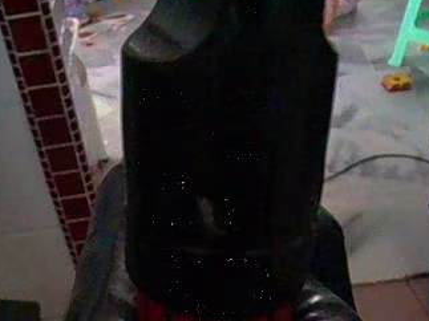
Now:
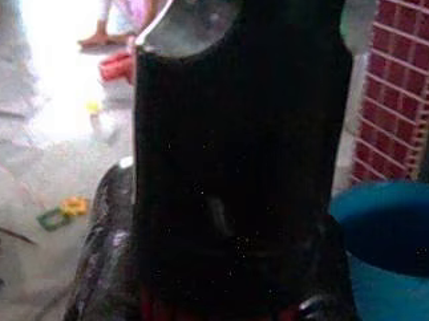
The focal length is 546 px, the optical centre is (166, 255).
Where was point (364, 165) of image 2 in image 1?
out of view
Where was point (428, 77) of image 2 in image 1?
out of view
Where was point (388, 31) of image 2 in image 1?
out of view
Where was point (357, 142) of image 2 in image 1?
out of view
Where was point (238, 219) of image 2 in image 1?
on the gripper
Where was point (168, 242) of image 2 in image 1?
on the gripper
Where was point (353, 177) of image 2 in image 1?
out of view
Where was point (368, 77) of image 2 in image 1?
out of view
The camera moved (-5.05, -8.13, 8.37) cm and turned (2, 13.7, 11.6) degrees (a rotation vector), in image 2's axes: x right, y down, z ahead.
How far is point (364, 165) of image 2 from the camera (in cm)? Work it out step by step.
Same point in image 1: out of view, so can't triangulate
Depth: about 116.4 cm
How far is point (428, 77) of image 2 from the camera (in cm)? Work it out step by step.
Same point in image 1: out of view, so can't triangulate
Depth: about 93.8 cm
